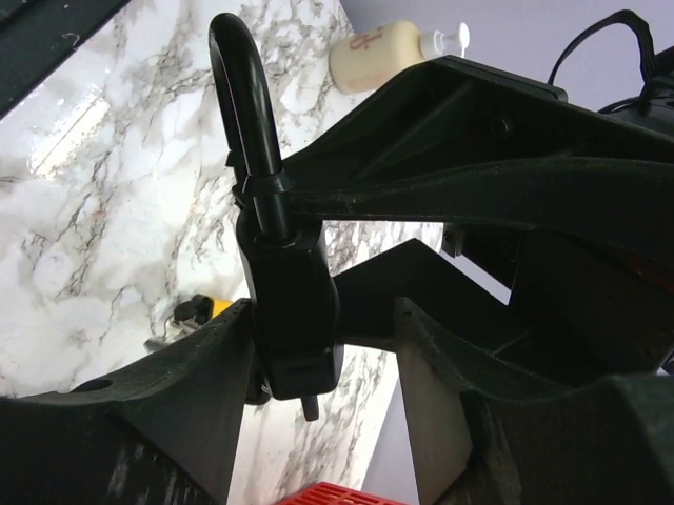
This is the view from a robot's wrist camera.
measured depth of the point at (x=601, y=229)	3.8in
the point at (x=192, y=475) or the point at (x=367, y=374) nearer camera	the point at (x=192, y=475)
deeper object, the point at (x=430, y=340) vs the point at (x=357, y=71)	the point at (x=357, y=71)
the point at (x=618, y=148) depth	3.8in
the point at (x=361, y=97) camera depth	26.2in
line length the point at (x=361, y=97) to the point at (x=618, y=148)	24.1in
